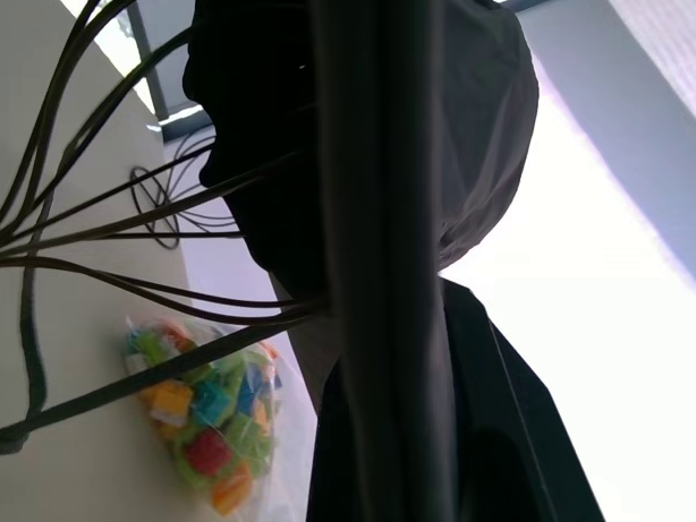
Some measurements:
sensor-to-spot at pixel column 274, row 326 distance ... 16.0 centimetres
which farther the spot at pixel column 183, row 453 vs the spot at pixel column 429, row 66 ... the spot at pixel column 183, row 453
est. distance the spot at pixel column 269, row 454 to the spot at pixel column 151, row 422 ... 11.7 centimetres
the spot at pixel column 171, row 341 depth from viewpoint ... 40.2 centimetres
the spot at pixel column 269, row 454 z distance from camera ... 44.3 centimetres
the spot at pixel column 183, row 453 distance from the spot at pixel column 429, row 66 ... 43.0 centimetres
